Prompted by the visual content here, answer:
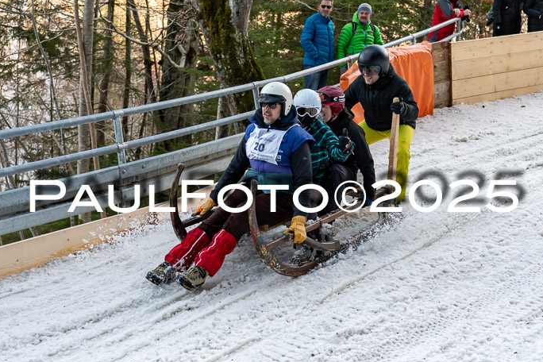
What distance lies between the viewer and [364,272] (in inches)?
186

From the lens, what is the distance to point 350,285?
4551 millimetres

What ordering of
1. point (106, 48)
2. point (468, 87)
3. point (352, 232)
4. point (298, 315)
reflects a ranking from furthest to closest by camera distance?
point (106, 48), point (468, 87), point (352, 232), point (298, 315)

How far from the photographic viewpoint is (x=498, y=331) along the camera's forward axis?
3.72 meters

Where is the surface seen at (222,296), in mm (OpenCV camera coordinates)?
(-399, 945, 4474)

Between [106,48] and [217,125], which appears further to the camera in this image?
[106,48]

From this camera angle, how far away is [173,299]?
4433 mm

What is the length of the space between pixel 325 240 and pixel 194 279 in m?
1.33

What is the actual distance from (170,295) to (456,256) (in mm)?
2528

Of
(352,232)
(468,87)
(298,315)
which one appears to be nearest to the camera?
(298,315)

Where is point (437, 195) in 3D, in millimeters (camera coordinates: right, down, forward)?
(1955, 174, 6452)

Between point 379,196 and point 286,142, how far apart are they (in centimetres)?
144

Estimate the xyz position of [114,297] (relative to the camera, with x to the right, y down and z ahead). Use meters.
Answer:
(-1.29, 0.96, 4.52)

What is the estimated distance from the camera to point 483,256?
4.85 m

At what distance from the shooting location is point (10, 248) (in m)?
4.85

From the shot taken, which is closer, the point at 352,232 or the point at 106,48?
the point at 352,232

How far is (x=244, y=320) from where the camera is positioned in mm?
4106

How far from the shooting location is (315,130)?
5.06 metres

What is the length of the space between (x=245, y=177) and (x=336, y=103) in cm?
116

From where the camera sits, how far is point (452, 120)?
922 centimetres

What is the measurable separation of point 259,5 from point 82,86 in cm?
418

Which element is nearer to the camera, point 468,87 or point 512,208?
point 512,208

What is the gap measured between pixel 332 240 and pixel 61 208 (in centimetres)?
259
